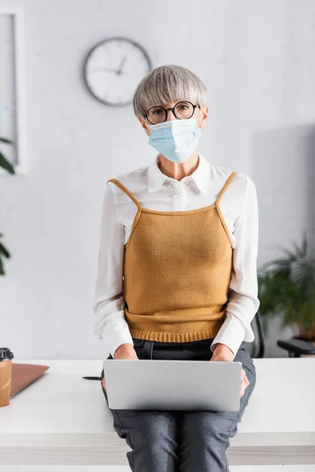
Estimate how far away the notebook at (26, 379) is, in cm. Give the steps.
Edge pixels: (11, 368), (49, 368)
Physical size ≈ 10.1 cm
Size in the image = 49 − 11 = 38 px
Focal length ≈ 560 px
Distance = focal length × physical size ÷ size in the image = 560 × 10.1 ÷ 38 = 148.8 cm
